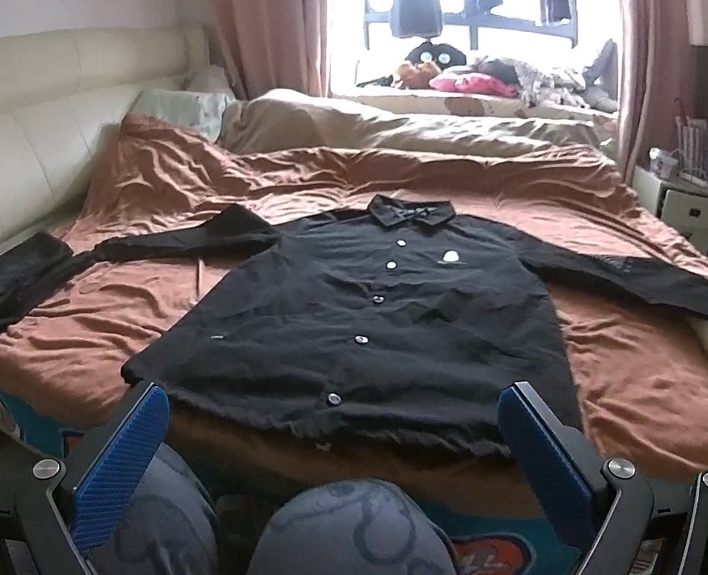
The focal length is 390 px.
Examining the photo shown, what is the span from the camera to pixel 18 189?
0.77m

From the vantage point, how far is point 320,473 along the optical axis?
1.117 ft

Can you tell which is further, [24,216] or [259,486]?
[24,216]

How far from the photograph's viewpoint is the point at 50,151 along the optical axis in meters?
0.88

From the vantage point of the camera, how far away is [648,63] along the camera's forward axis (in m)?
1.28

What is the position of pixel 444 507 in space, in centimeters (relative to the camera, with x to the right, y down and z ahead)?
(8.7, 20.7, 32.9)

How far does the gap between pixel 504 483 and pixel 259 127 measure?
1449 mm

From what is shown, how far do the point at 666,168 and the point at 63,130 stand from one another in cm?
236.0

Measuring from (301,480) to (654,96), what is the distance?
2109 mm

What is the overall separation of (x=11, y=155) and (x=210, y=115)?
0.81 metres

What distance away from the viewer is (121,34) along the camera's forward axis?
1121 millimetres

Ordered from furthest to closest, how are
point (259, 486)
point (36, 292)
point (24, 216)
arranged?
point (24, 216) > point (36, 292) > point (259, 486)

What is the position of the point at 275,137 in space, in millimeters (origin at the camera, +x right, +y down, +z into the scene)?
(-293, -560, 1409)

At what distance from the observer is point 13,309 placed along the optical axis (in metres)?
0.47

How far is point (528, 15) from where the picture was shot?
1.75m

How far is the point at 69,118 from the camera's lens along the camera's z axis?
0.95 metres

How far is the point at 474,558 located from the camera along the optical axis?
370mm

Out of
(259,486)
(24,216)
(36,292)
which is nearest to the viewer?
(259,486)

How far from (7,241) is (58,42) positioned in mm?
681

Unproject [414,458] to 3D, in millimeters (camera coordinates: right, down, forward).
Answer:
(54, 151, 328)

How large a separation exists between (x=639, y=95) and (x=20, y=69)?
246.8 cm

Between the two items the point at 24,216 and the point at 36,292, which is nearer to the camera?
the point at 36,292
